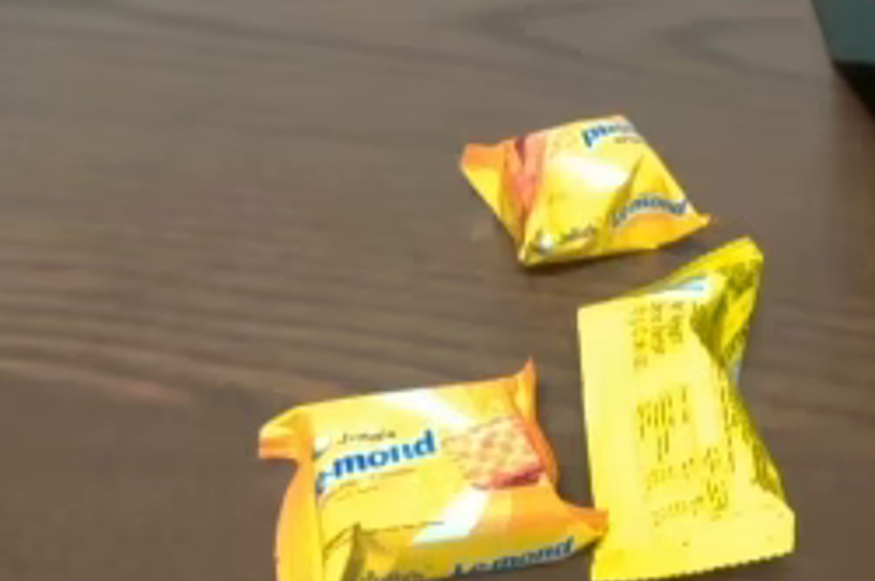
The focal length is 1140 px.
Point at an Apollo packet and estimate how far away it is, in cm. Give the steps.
Location: (421, 498)
Endpoints: (280, 522), (550, 451)
Apparent size = sqrt((550 - 280)^2 + (522 - 451)^2) = 279 px
Real size ≈ 6.9 cm
Depth = focal length * real size / apparent size = 1140 * 6.9 / 279 = 28.2 cm
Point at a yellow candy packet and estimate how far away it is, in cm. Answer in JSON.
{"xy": [691, 502], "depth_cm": 27.9}
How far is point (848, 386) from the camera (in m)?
0.350
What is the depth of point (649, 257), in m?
0.389
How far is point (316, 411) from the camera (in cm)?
29.4
